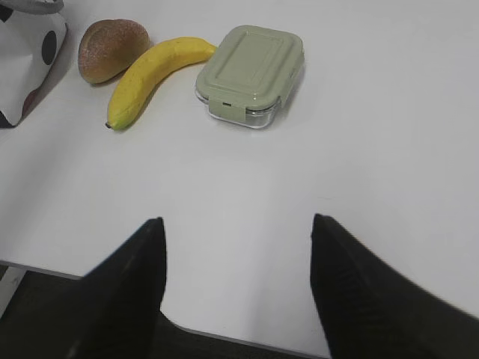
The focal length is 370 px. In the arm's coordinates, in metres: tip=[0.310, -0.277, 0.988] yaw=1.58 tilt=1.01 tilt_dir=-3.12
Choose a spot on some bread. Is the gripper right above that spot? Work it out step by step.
Bread: pixel (112, 44)
Spot straight below the gripper: (242, 344)
Error right in the image: about -0.162 m
Error up in the image: about 0.357 m
Image right, in the arm's axes = (cos(yaw), sin(yaw)) = (cos(1.58), sin(1.58)) = (-0.009, 1.000)
Image up, in the arm's axes = (-sin(yaw), cos(yaw)) = (-1.000, -0.009)
Move = error right * image right + error up * image up = -0.162 * (-0.009, 1.000) + 0.357 * (-1.000, -0.009) = (-0.356, -0.165) m
Goal = tip + move = (0.310, -0.277) + (-0.356, -0.165) = (-0.046, -0.442) m
Length of the move = sqrt((-0.356)^2 + (-0.165)^2) = 0.392 m
Lined up (within 0.02 m)? 0.392 >= 0.02, so no
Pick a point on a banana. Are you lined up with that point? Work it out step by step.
Banana: pixel (170, 55)
Spot straight below the gripper: (242, 344)
Error right in the image: about -0.091 m
Error up in the image: about 0.359 m
Image right, in the arm's axes = (cos(yaw), sin(yaw)) = (cos(1.58), sin(1.58)) = (-0.009, 1.000)
Image up, in the arm's axes = (-sin(yaw), cos(yaw)) = (-1.000, -0.009)
Move = error right * image right + error up * image up = -0.091 * (-0.009, 1.000) + 0.359 * (-1.000, -0.009) = (-0.358, -0.094) m
Goal = tip + move = (0.310, -0.277) + (-0.358, -0.094) = (-0.048, -0.371) m
Length of the move = sqrt((-0.358)^2 + (-0.094)^2) = 0.370 m
Lined up (within 0.02 m)? 0.370 >= 0.02, so no
